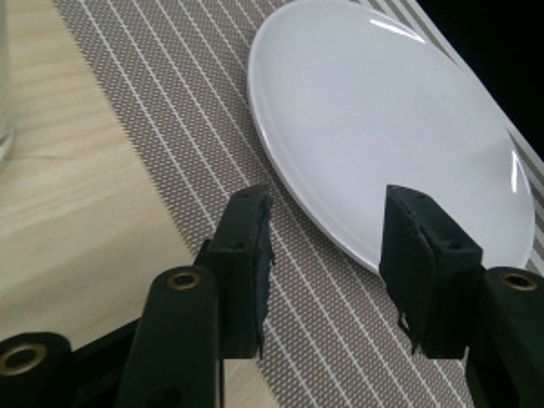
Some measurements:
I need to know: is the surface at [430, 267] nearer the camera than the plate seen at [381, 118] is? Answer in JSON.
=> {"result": true}
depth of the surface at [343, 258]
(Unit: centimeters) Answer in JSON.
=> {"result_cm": 18.7}
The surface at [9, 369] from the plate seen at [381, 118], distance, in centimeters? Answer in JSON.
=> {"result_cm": 22.5}
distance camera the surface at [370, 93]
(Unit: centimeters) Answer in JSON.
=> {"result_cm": 24.7}
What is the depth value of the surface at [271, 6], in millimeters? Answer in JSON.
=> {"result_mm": 252}
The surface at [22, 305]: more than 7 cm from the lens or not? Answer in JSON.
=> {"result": true}
